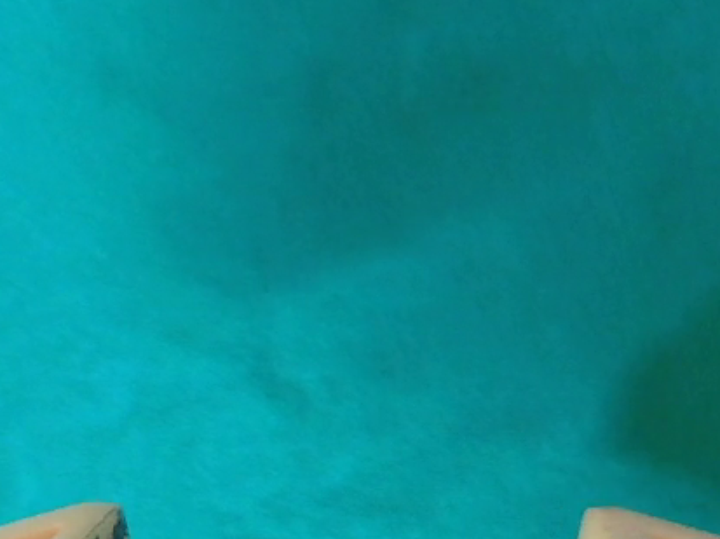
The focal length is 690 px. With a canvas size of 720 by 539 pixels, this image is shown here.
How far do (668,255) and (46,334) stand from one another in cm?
12.5

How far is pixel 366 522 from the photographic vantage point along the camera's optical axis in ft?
0.41

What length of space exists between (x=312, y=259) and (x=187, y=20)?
0.05 m

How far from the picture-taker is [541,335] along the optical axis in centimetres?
10.5

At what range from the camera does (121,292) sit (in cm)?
13.8

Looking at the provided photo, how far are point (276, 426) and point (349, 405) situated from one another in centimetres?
1.7

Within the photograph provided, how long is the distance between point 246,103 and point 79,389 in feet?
0.25

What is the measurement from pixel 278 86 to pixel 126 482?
93 mm

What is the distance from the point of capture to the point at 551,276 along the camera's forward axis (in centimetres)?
10.3

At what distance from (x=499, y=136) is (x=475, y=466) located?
5.4cm

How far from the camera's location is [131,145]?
129 millimetres

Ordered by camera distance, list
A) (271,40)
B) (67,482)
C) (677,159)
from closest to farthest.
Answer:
(677,159), (271,40), (67,482)

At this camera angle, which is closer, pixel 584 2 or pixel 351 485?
pixel 584 2

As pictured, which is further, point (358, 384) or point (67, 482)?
point (67, 482)

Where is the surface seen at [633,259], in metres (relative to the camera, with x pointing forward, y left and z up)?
(0.098, -0.039, 0.001)

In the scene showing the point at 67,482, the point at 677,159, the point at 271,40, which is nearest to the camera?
the point at 677,159

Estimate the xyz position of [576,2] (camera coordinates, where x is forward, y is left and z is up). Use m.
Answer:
(0.094, -0.029, 0.036)

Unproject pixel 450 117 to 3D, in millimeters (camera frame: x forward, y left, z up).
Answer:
(104, -14, 23)

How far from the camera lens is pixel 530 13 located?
96mm

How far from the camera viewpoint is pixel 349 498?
126 millimetres

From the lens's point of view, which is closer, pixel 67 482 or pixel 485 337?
pixel 485 337

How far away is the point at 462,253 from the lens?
0.11m

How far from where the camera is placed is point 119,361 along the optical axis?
142 millimetres
